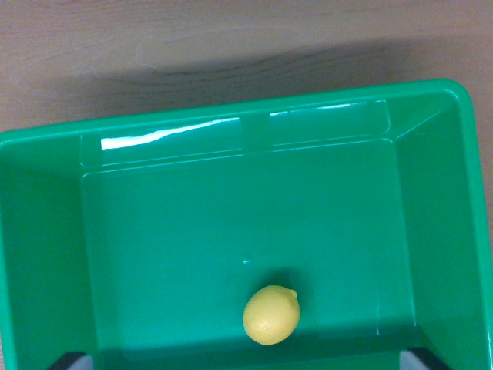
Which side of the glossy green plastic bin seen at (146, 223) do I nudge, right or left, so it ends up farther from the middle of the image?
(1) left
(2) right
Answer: (2) right
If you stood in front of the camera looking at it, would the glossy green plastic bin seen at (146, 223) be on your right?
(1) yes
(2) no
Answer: (1) yes
